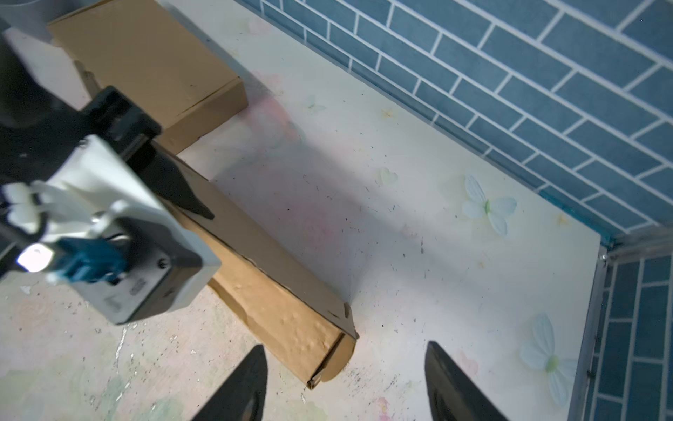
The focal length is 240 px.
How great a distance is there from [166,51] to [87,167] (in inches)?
15.47

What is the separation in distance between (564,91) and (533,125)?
2.49 inches

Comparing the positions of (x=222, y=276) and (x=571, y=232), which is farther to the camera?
(x=571, y=232)

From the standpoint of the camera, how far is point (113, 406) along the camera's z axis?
27.5 centimetres

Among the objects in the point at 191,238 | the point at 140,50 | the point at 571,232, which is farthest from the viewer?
the point at 571,232

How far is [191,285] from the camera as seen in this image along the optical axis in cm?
11.6

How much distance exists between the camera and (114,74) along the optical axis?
36.6 centimetres

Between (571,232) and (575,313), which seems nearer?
(575,313)

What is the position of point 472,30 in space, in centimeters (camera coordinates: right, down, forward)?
(19.7, -26.9, 35.9)

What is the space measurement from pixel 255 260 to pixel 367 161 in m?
0.299

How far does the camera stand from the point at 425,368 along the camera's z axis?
3.62 inches

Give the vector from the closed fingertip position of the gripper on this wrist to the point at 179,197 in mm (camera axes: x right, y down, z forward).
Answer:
(-118, -66, 79)

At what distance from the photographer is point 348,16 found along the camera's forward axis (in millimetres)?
454

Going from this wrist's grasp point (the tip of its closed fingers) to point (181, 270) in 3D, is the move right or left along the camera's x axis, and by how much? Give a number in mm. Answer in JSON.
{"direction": "left", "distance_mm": 67}

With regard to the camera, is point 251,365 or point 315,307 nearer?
point 251,365

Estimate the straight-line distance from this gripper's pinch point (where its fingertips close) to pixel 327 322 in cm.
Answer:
9.4

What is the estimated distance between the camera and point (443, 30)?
1.247 feet

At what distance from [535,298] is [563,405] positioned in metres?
0.139

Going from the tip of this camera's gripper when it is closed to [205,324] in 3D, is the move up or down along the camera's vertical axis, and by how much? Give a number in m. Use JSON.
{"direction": "down", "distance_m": 0.079}

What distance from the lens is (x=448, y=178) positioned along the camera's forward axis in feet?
1.462

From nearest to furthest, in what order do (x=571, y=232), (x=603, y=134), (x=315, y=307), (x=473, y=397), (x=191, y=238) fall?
1. (x=473, y=397)
2. (x=191, y=238)
3. (x=315, y=307)
4. (x=603, y=134)
5. (x=571, y=232)

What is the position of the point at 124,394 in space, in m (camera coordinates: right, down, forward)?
(-0.259, 0.193, 0.280)

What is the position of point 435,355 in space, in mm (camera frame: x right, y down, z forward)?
(33, 45, 84)

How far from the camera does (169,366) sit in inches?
11.59

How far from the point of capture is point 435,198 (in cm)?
42.8

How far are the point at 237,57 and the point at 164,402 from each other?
549 millimetres

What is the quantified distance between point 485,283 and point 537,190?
25.1 cm
